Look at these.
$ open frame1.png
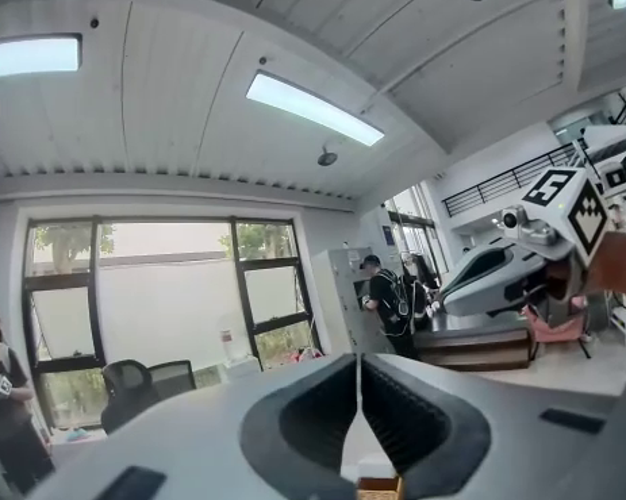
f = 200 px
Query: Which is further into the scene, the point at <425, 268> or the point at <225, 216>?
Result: the point at <425, 268>
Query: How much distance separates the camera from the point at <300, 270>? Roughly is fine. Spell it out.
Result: three hundred eight centimetres
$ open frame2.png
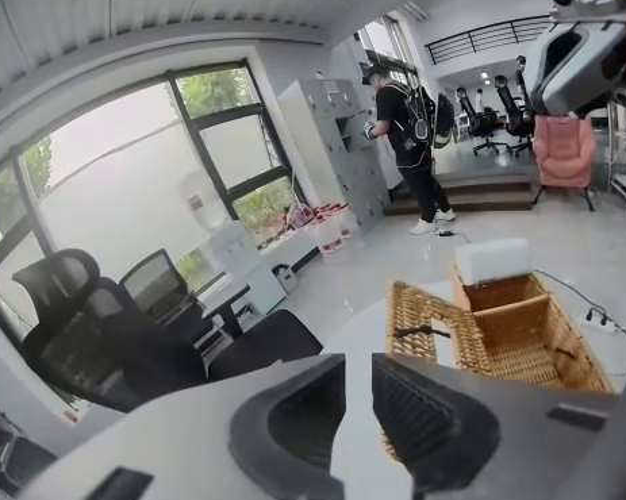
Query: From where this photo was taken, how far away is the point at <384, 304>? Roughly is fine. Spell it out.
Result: forty-three centimetres
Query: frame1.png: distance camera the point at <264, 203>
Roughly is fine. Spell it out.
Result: two hundred seventy-seven centimetres
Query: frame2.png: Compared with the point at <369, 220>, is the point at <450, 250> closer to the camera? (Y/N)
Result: Y
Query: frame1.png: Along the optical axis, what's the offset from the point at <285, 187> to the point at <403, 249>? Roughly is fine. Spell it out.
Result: one hundred seventy-four centimetres
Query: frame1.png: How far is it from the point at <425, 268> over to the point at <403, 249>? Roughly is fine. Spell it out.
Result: eighty-five centimetres
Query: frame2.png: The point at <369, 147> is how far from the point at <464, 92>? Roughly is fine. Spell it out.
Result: one hundred ninety-one centimetres
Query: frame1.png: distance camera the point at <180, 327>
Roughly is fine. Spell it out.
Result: two hundred eleven centimetres
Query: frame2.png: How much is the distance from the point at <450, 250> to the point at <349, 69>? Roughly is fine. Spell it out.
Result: three hundred twenty-one centimetres
